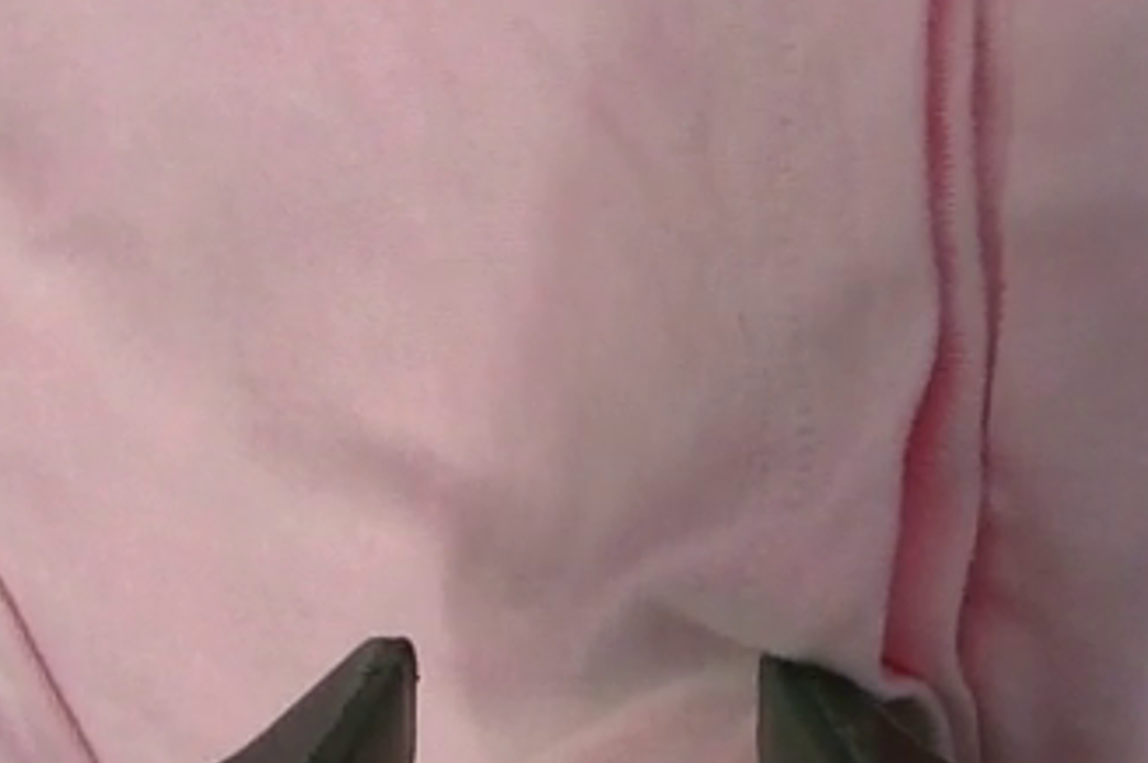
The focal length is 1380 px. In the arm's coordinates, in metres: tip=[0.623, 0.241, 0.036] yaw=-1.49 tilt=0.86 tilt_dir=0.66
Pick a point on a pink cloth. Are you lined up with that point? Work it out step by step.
Pink cloth: at (992, 183)
Going straight down, the gripper lands at: (642, 644)
Error right in the image: about 0.037 m
Error up in the image: about 0.051 m
Image right, in the arm's axes = (cos(yaw), sin(yaw)) = (cos(-1.49), sin(-1.49)) = (0.081, -0.997)
Image up, in the arm's axes = (-sin(yaw), cos(yaw)) = (0.997, 0.081)
Move = error right * image right + error up * image up = 0.037 * (0.081, -0.997) + 0.051 * (0.997, 0.081) = (0.054, -0.033) m
New position = tip + move = (0.623, 0.241) + (0.054, -0.033) = (0.677, 0.208) m
Length of the move = sqrt(0.054^2 + (-0.033)^2) = 0.063 m
Lined up (within 0.02 m)? 0.063 >= 0.02, so no
